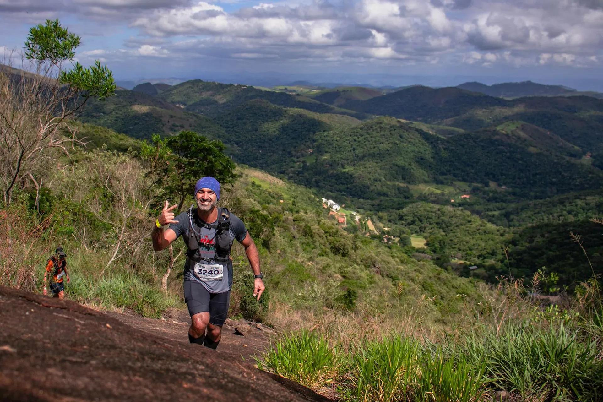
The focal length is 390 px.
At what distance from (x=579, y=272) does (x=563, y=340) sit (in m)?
44.5

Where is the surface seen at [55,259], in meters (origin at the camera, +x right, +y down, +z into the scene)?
(-3.34, 0.80, 5.30)

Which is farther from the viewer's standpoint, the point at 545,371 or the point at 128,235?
the point at 128,235

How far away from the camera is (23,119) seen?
8570 millimetres

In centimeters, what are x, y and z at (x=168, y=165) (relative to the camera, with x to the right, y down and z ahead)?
(-334, -88, 981)

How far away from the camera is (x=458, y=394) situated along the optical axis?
2.42 m

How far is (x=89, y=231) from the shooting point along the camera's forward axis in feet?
33.4

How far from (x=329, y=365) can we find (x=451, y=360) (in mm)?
1038

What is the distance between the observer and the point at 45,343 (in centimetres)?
200

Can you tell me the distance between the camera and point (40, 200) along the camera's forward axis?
33.4 ft

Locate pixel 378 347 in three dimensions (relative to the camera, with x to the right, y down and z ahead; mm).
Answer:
(576, 1095, 2916)

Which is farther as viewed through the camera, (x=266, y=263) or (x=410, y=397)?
(x=266, y=263)

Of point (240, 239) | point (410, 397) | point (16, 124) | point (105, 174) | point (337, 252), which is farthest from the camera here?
point (337, 252)

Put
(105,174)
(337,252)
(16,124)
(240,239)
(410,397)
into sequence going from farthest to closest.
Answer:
(337,252), (105,174), (16,124), (240,239), (410,397)

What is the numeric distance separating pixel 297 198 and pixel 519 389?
72.0m

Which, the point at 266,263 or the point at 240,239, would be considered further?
the point at 266,263

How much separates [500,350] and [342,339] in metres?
1.40

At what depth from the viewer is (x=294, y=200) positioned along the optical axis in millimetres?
65250

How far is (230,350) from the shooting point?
4.61 meters

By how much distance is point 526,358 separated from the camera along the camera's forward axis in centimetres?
292

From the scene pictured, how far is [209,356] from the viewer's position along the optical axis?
109 inches

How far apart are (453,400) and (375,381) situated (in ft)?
1.73

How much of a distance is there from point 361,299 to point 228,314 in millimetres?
7622
